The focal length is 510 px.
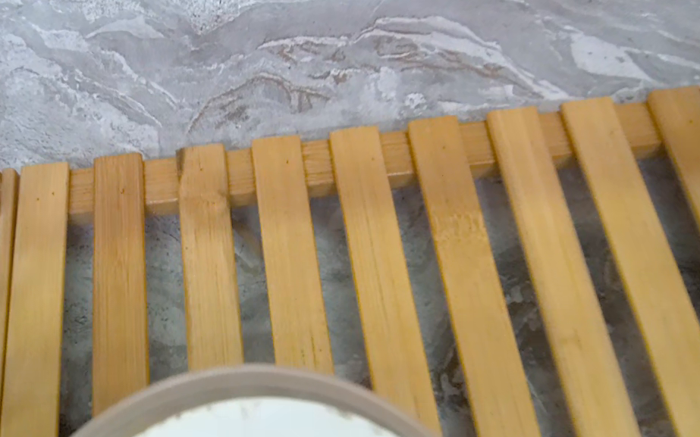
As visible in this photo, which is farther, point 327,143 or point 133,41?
point 133,41

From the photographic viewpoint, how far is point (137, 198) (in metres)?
0.18

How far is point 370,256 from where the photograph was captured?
18.3 cm

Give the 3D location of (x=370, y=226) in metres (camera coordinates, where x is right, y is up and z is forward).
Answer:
(0.006, -0.004, 0.189)

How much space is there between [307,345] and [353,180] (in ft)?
0.20

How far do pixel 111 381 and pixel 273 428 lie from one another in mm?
109

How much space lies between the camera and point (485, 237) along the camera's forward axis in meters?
0.19

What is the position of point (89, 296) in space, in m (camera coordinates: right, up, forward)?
(-0.101, -0.028, 0.182)

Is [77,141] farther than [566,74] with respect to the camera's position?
No

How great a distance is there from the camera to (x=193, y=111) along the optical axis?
0.748ft

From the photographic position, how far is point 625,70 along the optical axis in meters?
0.26

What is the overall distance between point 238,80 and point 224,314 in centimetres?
11.3

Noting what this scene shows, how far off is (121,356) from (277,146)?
0.307 feet

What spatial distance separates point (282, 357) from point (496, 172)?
108 millimetres

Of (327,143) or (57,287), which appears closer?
(57,287)

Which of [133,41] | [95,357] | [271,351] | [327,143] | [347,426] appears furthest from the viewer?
[133,41]

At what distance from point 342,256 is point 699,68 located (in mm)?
177

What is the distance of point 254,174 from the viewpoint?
196 millimetres

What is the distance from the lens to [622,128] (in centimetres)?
22.4

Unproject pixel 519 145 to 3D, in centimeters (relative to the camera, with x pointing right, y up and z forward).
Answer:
(6.0, 2.3, 21.1)

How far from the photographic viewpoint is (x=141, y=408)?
7.1 centimetres

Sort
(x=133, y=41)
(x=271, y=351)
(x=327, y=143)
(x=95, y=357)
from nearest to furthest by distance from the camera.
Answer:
(x=95, y=357), (x=271, y=351), (x=327, y=143), (x=133, y=41)

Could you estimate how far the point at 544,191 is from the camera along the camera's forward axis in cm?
20.2
